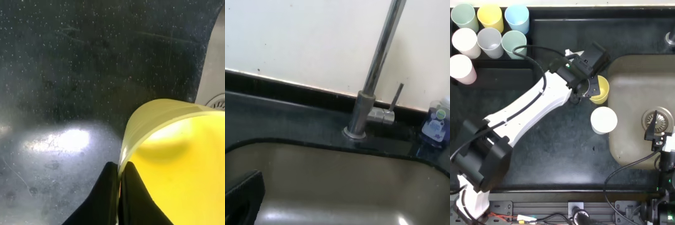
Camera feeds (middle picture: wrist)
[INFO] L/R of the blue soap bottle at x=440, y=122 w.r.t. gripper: Right.
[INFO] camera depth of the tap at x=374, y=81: 15.1 inches.
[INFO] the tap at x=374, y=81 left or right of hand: Right.
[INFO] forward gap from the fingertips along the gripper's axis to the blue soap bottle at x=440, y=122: 13.4 inches.
